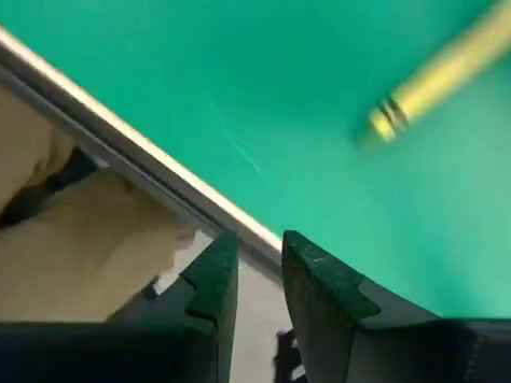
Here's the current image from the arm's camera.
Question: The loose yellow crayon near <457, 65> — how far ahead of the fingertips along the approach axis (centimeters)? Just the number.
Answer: 4.2

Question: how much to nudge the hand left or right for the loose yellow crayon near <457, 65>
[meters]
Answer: 0.073 right

